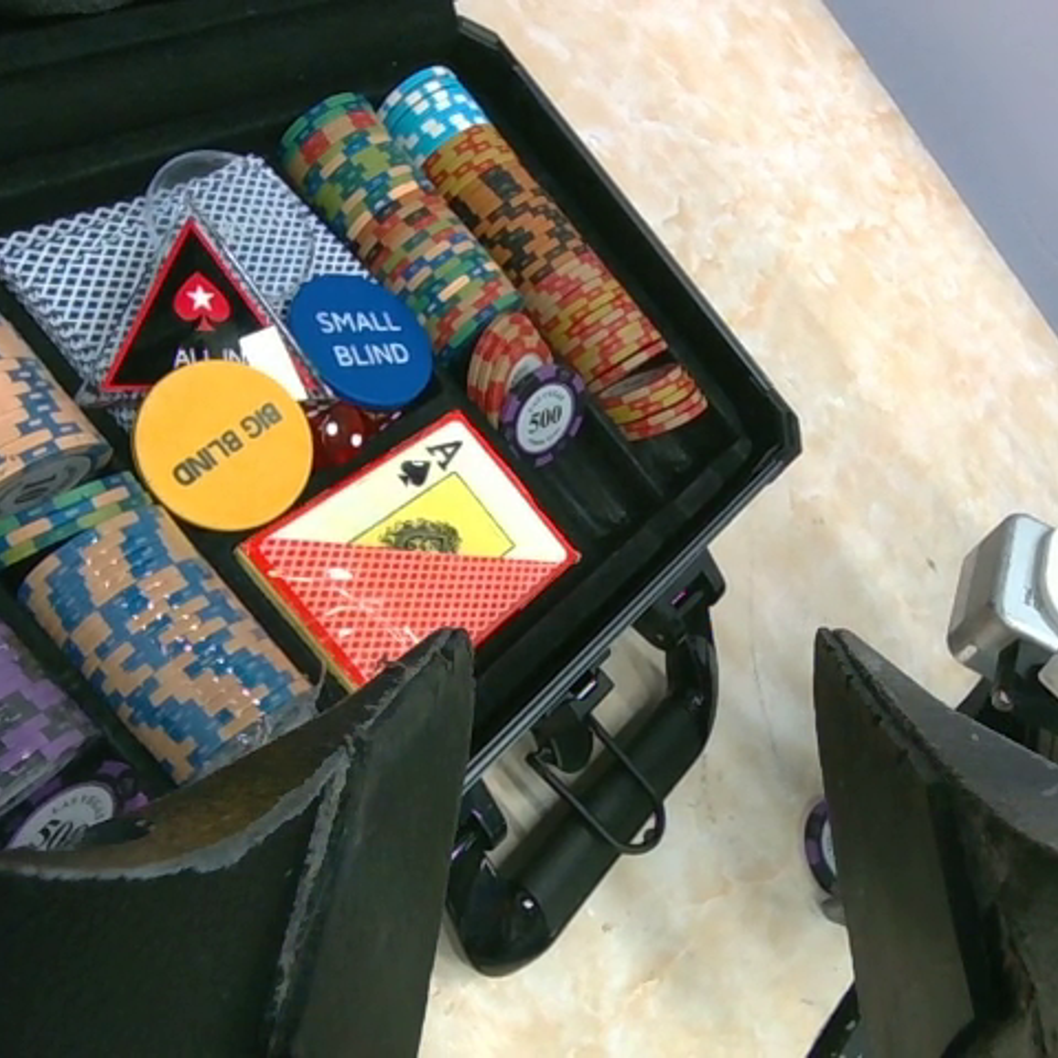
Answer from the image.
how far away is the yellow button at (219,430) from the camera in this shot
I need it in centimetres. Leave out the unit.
26.2
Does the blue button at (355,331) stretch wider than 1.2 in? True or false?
true
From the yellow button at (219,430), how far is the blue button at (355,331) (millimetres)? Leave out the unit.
61
